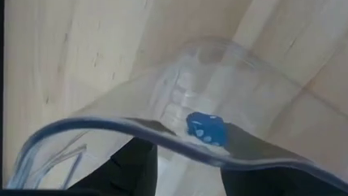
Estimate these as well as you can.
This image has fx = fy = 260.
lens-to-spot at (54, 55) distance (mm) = 175
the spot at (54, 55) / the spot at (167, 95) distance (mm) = 83
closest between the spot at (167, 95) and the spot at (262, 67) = spot at (262, 67)
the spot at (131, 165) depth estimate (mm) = 71
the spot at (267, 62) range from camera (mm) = 140
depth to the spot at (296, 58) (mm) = 136
